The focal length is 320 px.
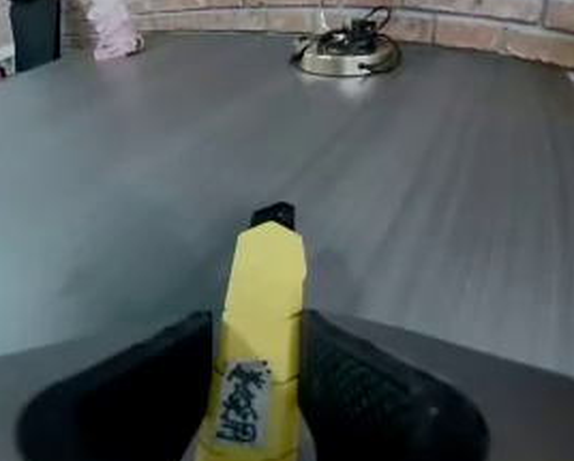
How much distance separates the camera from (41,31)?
0.927 meters

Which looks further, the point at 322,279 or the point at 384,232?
the point at 384,232

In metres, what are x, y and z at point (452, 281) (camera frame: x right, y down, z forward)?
(0.090, 0.030, 0.172)

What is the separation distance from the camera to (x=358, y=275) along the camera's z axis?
181 millimetres

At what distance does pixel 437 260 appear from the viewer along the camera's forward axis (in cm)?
18.2

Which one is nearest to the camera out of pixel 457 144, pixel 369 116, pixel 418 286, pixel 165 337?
pixel 165 337

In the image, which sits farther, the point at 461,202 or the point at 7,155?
the point at 7,155

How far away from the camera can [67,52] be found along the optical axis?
122.9 cm

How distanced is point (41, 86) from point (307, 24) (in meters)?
0.589

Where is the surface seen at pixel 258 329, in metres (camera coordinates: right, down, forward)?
(-0.010, 0.034, 0.112)

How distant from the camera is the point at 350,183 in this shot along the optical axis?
237 mm

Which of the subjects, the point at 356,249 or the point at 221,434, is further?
the point at 356,249

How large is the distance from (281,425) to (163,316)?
92 mm

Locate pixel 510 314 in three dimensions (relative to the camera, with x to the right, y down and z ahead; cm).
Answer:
(11.4, 4.7, 15.3)

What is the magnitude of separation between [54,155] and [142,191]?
0.158 metres

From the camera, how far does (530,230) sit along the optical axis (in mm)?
189

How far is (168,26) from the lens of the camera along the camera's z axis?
78.0cm

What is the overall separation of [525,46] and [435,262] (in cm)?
48.2

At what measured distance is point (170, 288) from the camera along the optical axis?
18.0cm

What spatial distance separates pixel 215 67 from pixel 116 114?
195 millimetres

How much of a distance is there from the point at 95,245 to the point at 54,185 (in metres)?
0.113

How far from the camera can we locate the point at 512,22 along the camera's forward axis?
1.279 feet

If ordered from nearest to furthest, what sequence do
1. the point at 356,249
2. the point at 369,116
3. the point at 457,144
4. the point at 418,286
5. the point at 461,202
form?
the point at 418,286 → the point at 356,249 → the point at 461,202 → the point at 457,144 → the point at 369,116
